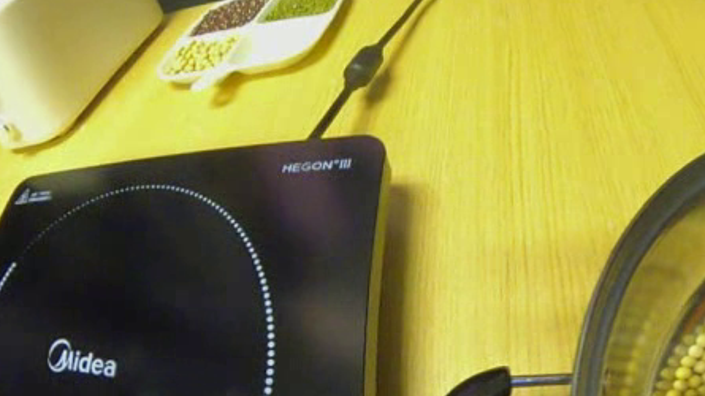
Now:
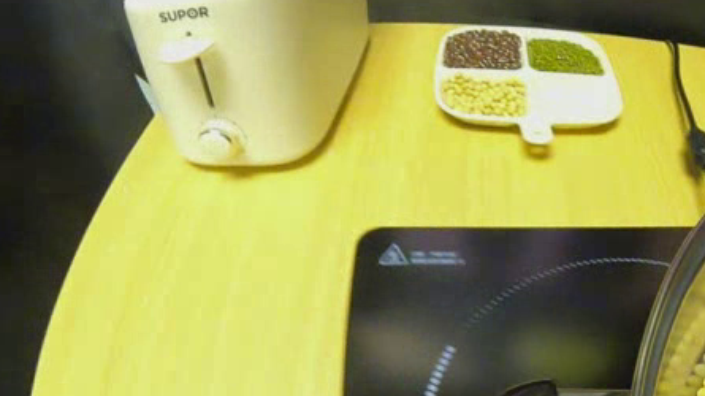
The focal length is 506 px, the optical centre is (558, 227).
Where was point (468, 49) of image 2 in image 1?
[216, 18]
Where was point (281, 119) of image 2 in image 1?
[39, 107]
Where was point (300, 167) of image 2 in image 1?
[62, 141]
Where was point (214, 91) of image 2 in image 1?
out of view
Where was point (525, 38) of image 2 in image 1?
out of view
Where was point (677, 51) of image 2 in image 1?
out of view
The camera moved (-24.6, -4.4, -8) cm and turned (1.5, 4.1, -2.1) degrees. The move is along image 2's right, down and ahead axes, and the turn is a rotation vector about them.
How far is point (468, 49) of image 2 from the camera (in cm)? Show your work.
Match in image 1: (216, 18)
Lens distortion: too large to triangulate
Depth by eye ≈ 41.2 cm
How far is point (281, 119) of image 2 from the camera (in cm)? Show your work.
Match in image 1: (39, 107)
Lens distortion: too large to triangulate
Depth by eye ≈ 27.6 cm
